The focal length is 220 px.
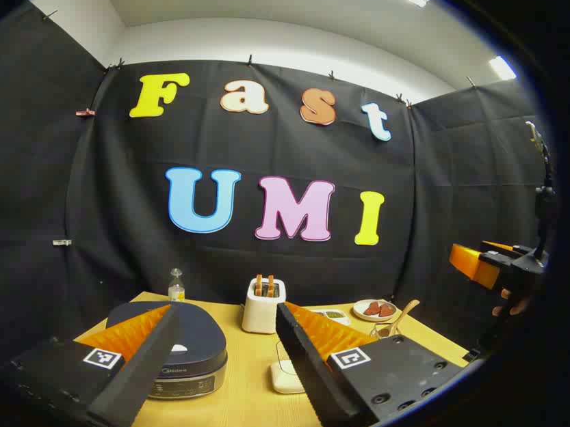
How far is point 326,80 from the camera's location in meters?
1.01

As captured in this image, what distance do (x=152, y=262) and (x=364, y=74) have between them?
1.74 m

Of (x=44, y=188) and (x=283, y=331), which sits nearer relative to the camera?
(x=283, y=331)

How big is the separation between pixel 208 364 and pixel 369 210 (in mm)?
984

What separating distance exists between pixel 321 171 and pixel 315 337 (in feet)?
3.11

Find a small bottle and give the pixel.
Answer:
[176,286]

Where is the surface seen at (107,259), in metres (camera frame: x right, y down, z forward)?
(-0.803, 0.265, 0.746)

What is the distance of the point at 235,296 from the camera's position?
907 mm

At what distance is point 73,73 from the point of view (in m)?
0.45

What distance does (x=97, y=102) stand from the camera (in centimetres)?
70.4

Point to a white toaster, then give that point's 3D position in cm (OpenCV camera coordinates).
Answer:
[263, 308], at (-5.2, 33.6, 62.2)

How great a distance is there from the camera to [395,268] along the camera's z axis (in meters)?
1.10

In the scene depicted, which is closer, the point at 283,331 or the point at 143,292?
the point at 283,331

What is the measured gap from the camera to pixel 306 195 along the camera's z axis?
38.47 inches

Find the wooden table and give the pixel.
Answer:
(235, 414)

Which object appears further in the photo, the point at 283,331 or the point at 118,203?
the point at 118,203

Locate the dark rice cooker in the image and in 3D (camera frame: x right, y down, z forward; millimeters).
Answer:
(194, 352), at (-125, 259, 262)

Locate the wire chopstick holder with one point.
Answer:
[384,331]

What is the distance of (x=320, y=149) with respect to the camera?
38.87 inches

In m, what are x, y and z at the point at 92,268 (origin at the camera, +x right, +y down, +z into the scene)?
(-0.898, 0.329, 0.715)

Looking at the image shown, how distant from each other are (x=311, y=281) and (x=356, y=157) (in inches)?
27.89

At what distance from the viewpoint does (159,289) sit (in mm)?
819
